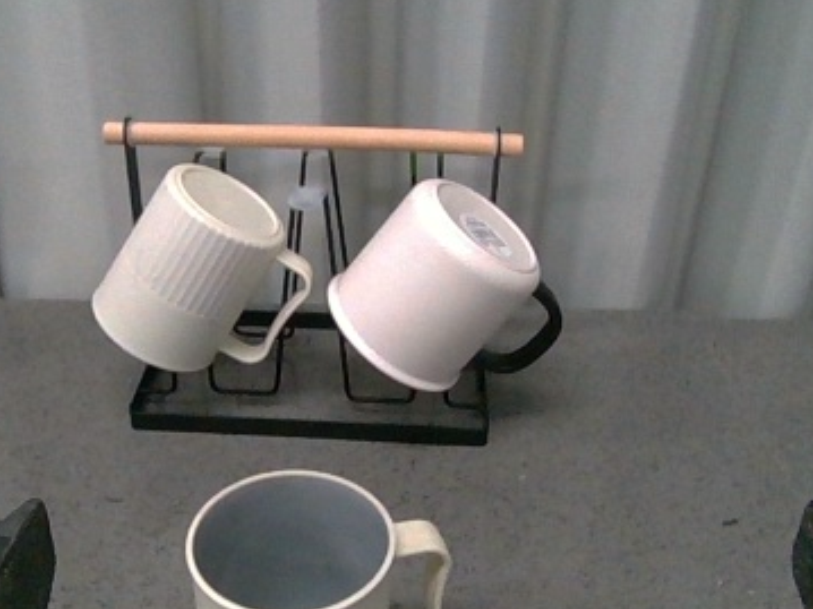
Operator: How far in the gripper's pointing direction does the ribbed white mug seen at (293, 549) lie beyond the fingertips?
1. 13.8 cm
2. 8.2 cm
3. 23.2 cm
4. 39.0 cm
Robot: 3
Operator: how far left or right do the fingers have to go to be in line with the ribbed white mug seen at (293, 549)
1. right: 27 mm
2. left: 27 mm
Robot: 2
